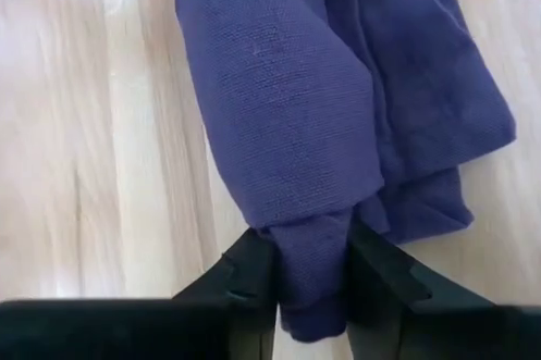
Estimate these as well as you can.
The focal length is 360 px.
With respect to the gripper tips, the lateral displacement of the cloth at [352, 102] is 1cm right.
